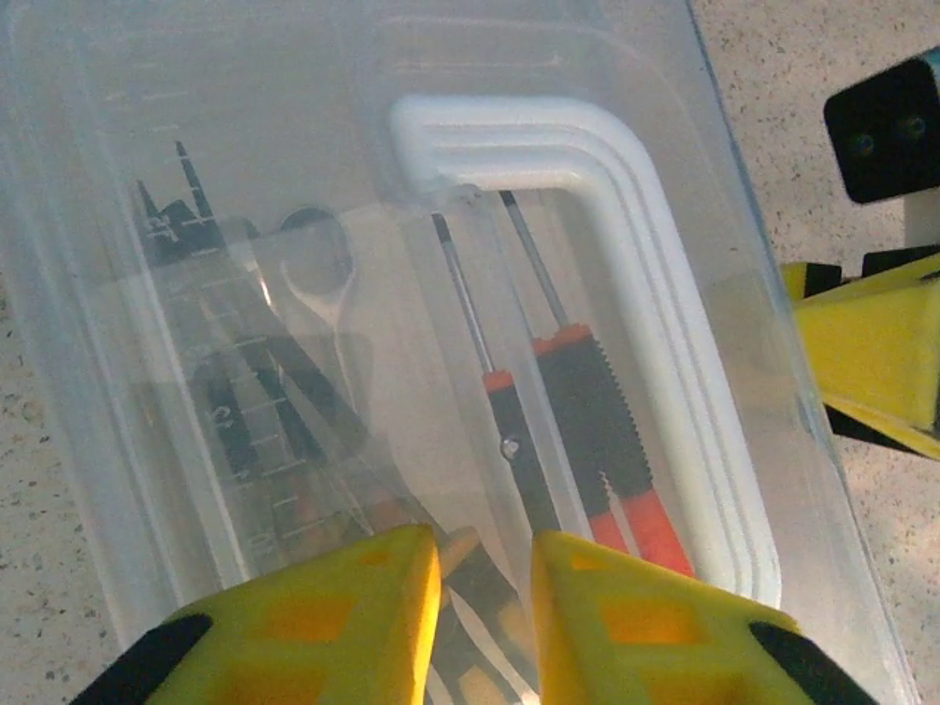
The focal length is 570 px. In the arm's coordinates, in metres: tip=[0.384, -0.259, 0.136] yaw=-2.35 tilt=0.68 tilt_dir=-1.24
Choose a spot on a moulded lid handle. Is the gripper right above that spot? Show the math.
Moulded lid handle: at (646, 353)
Spot straight below the gripper: (364, 484)
Gap right in the image ≈ 0.041 m
Gap up in the image ≈ 0.037 m
Image right, in the arm's axes = (cos(yaw), sin(yaw)) = (cos(-2.35), sin(-2.35)) = (-0.703, -0.711)
Image up, in the arm's axes = (-sin(yaw), cos(yaw)) = (0.711, -0.703)
Move = gap right × image right + gap up × image up = 0.041 × (-0.703, -0.711) + 0.037 × (0.711, -0.703) = (-0.003, -0.055) m
Goal = tip + move = (0.384, -0.259) + (-0.003, -0.055) = (0.381, -0.314) m
Distance to move = √((-0.003)² + (-0.055)²) = 0.055 m
Lined up (within 0.02 m)? 0.055 ≥ 0.02, so no
